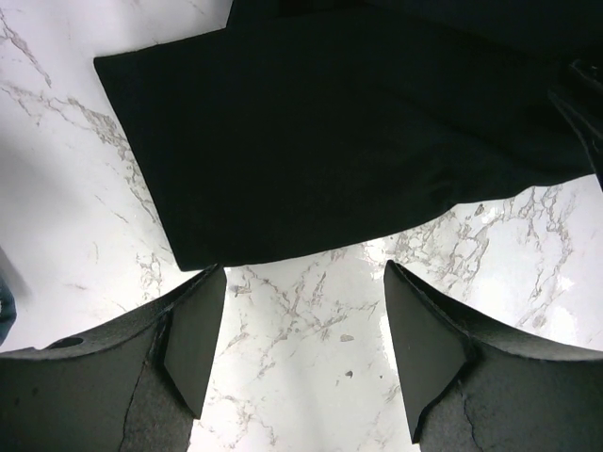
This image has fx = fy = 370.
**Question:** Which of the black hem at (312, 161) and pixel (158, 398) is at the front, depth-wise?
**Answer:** Pixel (158, 398) is the nearer one.

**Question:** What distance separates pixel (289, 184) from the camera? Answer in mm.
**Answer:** Roughly 207 millimetres.

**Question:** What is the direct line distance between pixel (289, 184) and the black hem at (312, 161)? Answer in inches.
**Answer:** Around 0.7 inches, point to point.

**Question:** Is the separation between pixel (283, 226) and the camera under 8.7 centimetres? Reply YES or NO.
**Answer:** NO

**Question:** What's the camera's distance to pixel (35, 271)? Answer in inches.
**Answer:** I'd say 7.9 inches.

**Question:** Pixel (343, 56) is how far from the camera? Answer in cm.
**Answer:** Looks like 18.5 centimetres.

